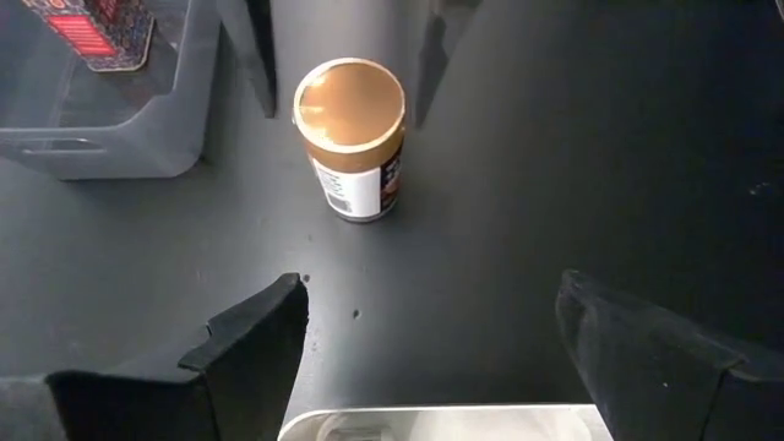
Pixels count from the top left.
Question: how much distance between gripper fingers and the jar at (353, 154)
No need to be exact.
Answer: 11 cm

